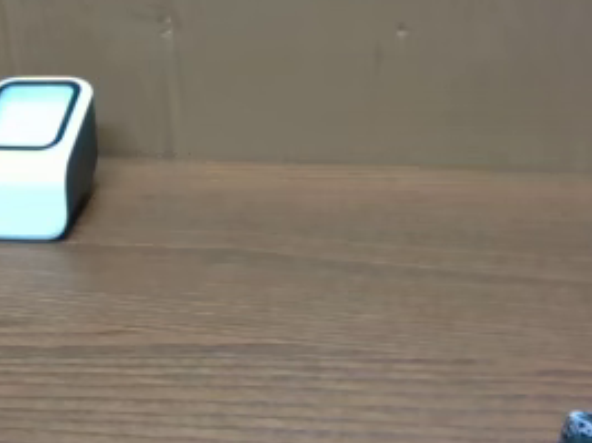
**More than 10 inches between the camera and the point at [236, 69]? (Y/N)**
Y

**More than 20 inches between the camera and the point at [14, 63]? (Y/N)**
Y

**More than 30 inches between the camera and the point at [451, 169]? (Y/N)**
N

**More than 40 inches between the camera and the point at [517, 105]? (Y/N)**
N

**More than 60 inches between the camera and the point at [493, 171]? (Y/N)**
N

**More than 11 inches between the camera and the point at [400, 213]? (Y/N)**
Y

